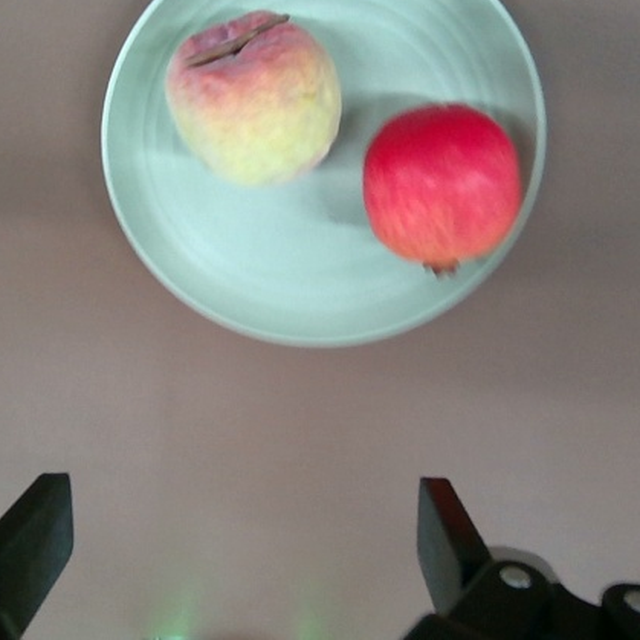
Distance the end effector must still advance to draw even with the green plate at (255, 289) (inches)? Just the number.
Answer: 7.9
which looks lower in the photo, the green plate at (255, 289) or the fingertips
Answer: the fingertips
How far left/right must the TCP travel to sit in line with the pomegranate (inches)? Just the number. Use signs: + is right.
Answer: +3.1
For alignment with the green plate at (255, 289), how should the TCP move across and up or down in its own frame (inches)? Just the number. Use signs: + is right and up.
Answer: (-0.3, +1.1)
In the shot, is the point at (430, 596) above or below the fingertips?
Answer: below
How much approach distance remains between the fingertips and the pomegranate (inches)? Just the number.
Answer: 4.0
